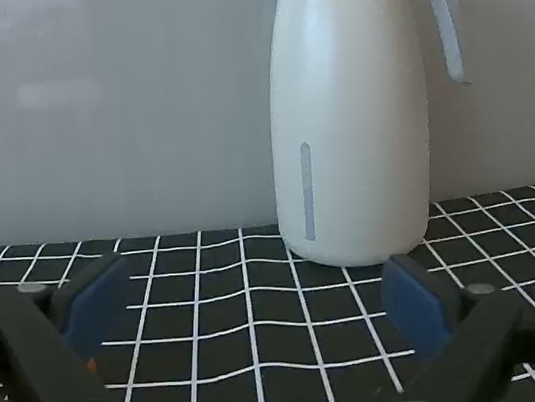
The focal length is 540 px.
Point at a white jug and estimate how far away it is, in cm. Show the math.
Position in the image: (347, 80)
Edge pixels: (270, 89), (425, 89)
Apparent size = 425 - 270 = 155 px
True size ≈ 11.9 cm
Distance from the camera = focal length * true size / apparent size = 540 * 11.9 / 155 = 41.5 cm
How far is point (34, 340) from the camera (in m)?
0.07
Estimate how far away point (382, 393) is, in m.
0.27
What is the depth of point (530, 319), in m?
0.08
